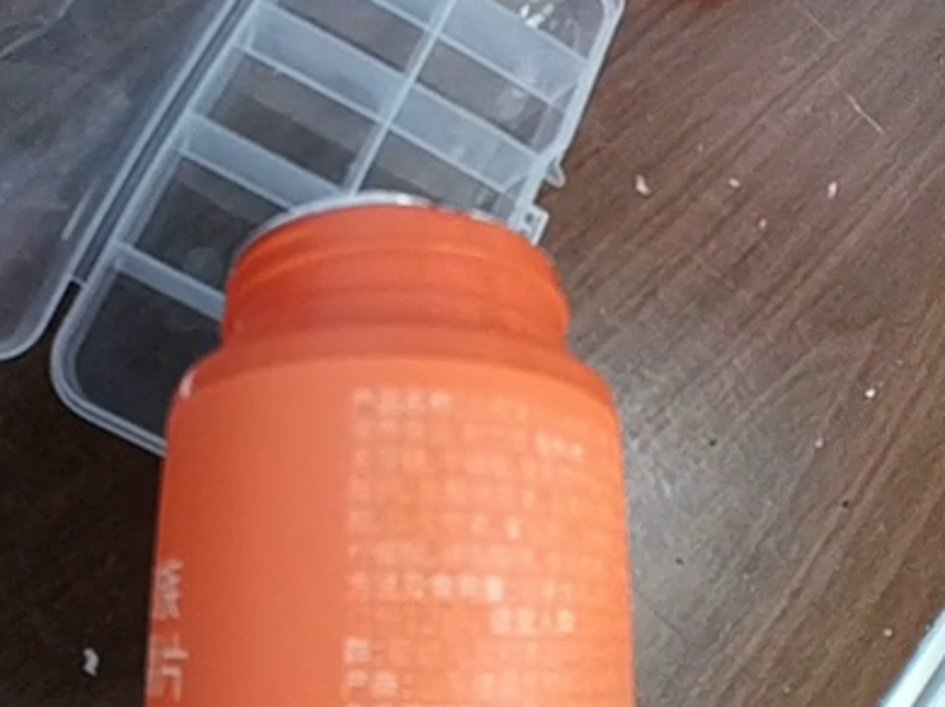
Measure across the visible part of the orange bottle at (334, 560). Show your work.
Real size ≈ 4.6 cm
Opposite edges: (156, 560), (626, 560)
Size in the image = 626 − 156 = 470 px
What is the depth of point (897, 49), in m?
0.207
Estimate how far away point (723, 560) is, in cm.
17.1
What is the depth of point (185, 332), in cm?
13.5
